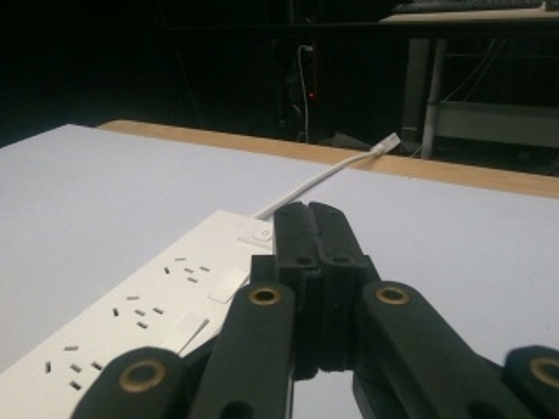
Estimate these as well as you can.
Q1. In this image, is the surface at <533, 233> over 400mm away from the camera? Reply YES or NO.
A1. NO

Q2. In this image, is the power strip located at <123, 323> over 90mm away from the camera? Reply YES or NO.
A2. YES

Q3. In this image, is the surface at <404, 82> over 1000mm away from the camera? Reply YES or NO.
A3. YES

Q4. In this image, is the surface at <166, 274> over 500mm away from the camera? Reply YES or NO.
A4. NO

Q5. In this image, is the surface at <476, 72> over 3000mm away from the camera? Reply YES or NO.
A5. NO

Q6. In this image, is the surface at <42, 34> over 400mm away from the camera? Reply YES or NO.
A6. YES

